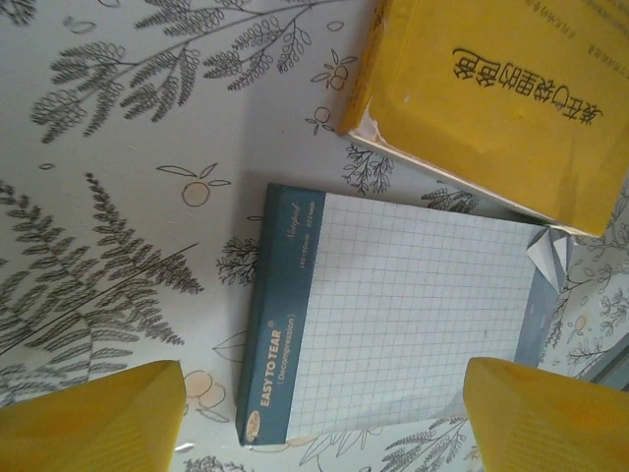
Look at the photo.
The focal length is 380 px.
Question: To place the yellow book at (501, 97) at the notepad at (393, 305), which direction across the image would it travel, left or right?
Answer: Left.

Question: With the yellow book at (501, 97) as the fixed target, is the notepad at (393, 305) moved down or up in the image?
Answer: Up.

